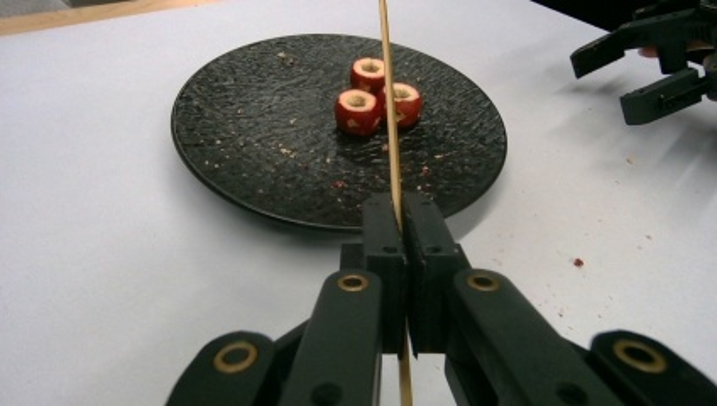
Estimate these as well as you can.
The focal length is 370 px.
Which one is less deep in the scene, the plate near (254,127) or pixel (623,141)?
The plate near (254,127)
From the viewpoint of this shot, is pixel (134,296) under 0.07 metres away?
Nope
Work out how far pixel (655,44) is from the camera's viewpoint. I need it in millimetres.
291 millimetres
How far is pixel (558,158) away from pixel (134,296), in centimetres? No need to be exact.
27 centimetres
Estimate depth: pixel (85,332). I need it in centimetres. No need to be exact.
15 centimetres
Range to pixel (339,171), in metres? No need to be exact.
0.21 metres
